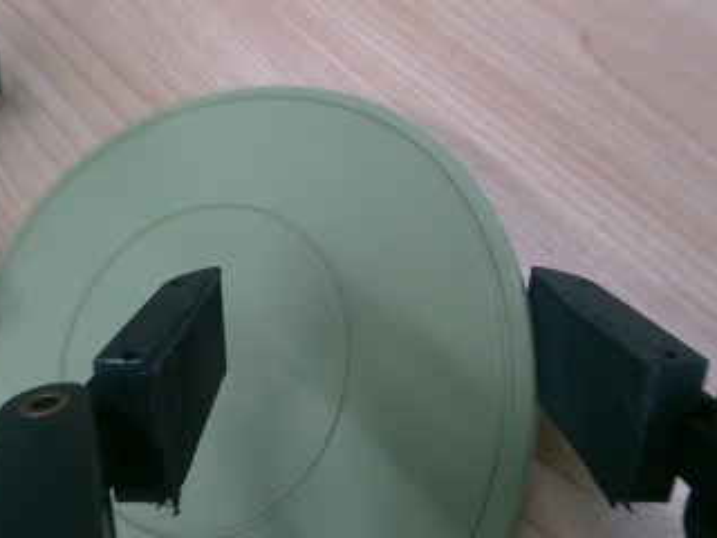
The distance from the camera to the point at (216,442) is 0.117 m.
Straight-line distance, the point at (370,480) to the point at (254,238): 0.066 m.
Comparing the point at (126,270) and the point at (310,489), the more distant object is the point at (126,270).
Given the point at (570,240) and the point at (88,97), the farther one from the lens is the point at (88,97).
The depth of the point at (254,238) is 0.129 m.
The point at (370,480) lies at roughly 0.109 m from the camera.
